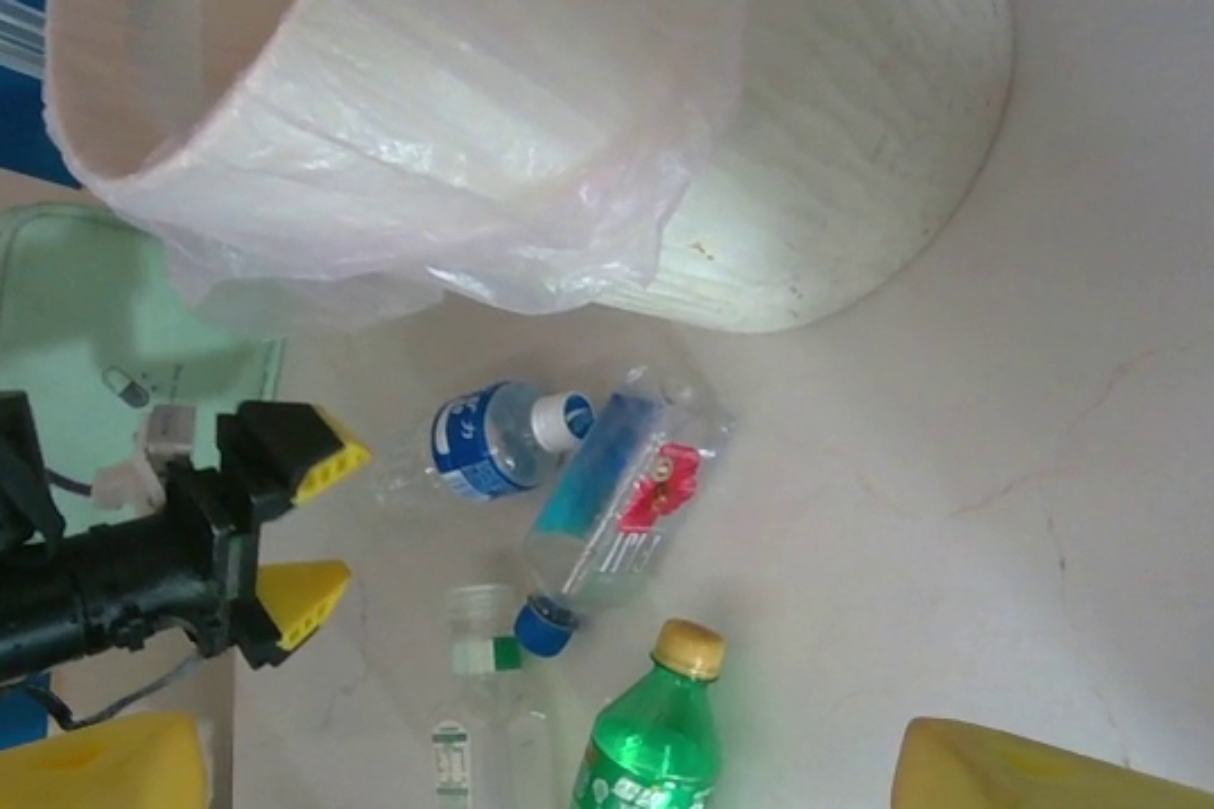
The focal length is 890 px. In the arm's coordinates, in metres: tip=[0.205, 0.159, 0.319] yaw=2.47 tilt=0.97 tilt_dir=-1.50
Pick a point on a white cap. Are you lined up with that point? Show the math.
White cap: at (559, 414)
Spot straight below the gripper: (1160, 658)
Error right in the picture: about -0.247 m
Error up in the picture: about 0.117 m
Picture right, in the arm's axes = (cos(yaw), sin(yaw)) = (cos(2.47), sin(2.47)) = (-0.783, 0.622)
Picture up, in the arm's axes = (-sin(yaw), cos(yaw)) = (-0.622, -0.783)
Move = error right * picture right + error up * picture up = -0.247 * (-0.783, 0.622) + 0.117 * (-0.622, -0.783) = (0.121, -0.245) m
Target = tip + move = (0.205, 0.159) + (0.121, -0.245) = (0.326, -0.086) m
Length of the move = sqrt(0.121^2 + (-0.245)^2) = 0.273 m
Lined up (within 0.02 m)? 0.273 >= 0.02, so no
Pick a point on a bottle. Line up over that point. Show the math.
Bottle: at (649, 764)
Spot straight below the gripper: (1160, 658)
Error right in the picture: about -0.184 m
Error up in the picture: about -0.051 m
Picture right, in the arm's axes = (cos(yaw), sin(yaw)) = (cos(2.47), sin(2.47)) = (-0.783, 0.622)
Picture up, in the arm's axes = (-sin(yaw), cos(yaw)) = (-0.622, -0.783)
Move = error right * picture right + error up * picture up = -0.184 * (-0.783, 0.622) + (-0.051) * (-0.622, -0.783) = (0.176, -0.075) m
Target = tip + move = (0.205, 0.159) + (0.176, -0.075) = (0.381, 0.084) m
Length of the move = sqrt(0.176^2 + (-0.075)^2) = 0.191 m
Lined up to begin with (within 0.02 m)? 0.191 >= 0.02, so no
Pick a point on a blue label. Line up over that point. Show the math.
Blue label: at (464, 459)
Spot straight below the gripper: (1160, 658)
Error right in the picture: about -0.306 m
Error up in the picture: about 0.098 m
Picture right, in the arm's axes = (cos(yaw), sin(yaw)) = (cos(2.47), sin(2.47)) = (-0.783, 0.622)
Picture up, in the arm's axes = (-sin(yaw), cos(yaw)) = (-0.622, -0.783)
Move = error right * picture right + error up * picture up = -0.306 * (-0.783, 0.622) + 0.098 * (-0.622, -0.783) = (0.179, -0.267) m
Target = tip + move = (0.205, 0.159) + (0.179, -0.267) = (0.384, -0.108) m
Length of the move = sqrt(0.179^2 + (-0.267)^2) = 0.321 m
Lined up to begin with (within 0.02 m)? 0.321 >= 0.02, so no
